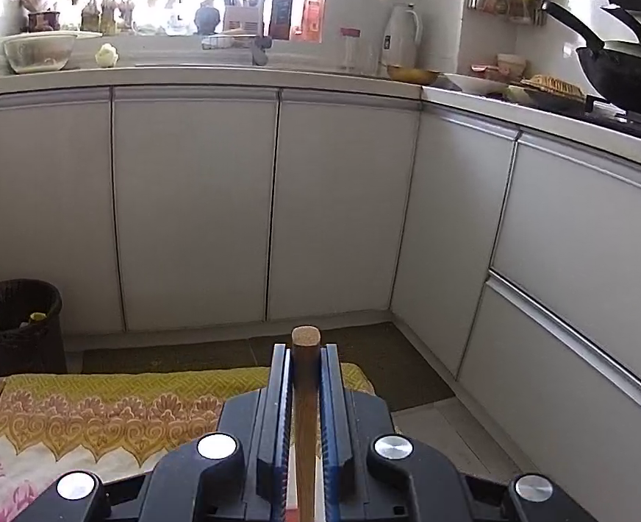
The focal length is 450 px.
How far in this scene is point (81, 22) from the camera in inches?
48.84

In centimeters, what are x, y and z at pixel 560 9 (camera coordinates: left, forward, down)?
(-44.9, 66.0, -45.9)

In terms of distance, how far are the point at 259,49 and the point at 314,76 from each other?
41.4 cm

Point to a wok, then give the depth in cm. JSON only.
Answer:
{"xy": [640, 79], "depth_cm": 71.0}

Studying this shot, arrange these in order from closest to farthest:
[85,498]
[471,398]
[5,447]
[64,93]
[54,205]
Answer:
[85,498]
[5,447]
[64,93]
[54,205]
[471,398]

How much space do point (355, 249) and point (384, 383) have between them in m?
0.39

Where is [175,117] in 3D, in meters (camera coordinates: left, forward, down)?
(0.338, 0.984, -0.333)

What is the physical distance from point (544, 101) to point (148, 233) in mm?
1149

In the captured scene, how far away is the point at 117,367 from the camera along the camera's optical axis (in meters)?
1.14

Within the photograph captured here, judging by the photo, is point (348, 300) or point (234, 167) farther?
point (348, 300)

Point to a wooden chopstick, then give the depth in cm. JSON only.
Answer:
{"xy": [306, 451], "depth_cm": 14.2}

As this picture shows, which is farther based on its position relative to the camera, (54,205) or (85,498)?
(54,205)

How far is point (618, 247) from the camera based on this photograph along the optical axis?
0.66 metres

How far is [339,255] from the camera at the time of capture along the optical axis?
51.54 inches

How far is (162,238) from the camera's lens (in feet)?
3.60

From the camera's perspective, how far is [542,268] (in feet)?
2.75

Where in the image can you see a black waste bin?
[12, 319]

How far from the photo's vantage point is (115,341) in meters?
1.18

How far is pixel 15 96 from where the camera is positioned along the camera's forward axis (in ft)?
2.68

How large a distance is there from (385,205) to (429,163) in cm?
18.2
